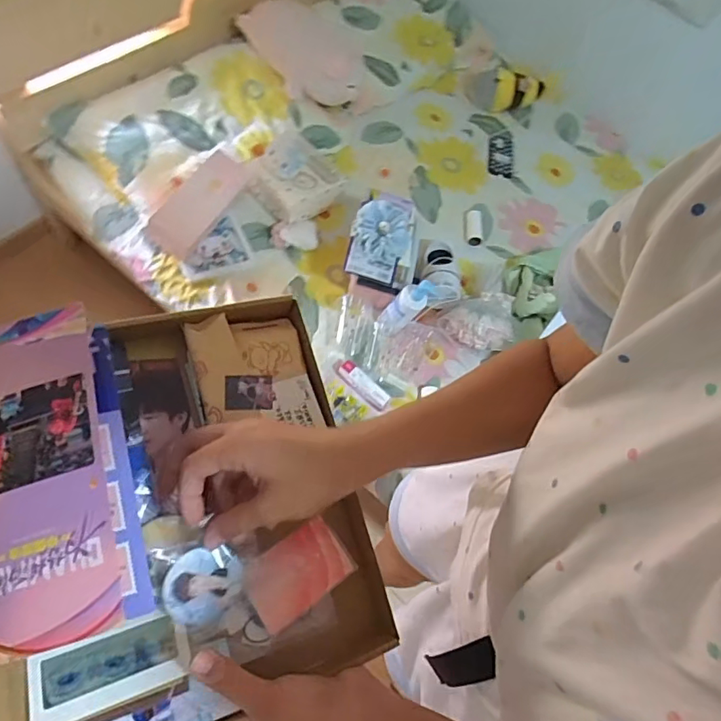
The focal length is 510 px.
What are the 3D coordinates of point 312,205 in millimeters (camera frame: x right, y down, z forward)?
(-124, -401, 1322)

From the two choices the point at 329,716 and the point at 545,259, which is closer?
the point at 329,716

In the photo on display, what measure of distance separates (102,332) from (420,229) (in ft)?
3.566

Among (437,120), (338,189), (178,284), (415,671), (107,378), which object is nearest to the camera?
(107,378)

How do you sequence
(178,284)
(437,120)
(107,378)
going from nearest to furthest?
1. (107,378)
2. (178,284)
3. (437,120)

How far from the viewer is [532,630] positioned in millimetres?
298

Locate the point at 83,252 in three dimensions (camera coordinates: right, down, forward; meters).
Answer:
(-0.838, -0.325, 1.541)

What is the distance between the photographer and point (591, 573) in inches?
10.78

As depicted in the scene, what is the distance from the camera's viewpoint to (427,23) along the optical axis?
1594 mm

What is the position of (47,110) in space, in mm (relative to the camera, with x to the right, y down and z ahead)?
(-760, -607, 1240)

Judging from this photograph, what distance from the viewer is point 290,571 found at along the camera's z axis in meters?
0.413

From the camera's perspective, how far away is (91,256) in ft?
5.108

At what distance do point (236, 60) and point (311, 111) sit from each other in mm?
294

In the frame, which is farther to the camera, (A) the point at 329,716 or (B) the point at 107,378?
(B) the point at 107,378

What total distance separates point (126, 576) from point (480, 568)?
29.8cm

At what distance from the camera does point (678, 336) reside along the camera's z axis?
0.250 meters

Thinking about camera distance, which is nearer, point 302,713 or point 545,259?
point 302,713

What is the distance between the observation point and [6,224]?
1565 mm

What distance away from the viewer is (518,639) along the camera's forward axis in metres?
0.310

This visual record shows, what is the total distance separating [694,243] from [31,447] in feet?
1.300

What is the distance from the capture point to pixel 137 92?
1.288 meters

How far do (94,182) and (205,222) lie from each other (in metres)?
0.284

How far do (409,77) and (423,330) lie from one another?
87.3cm
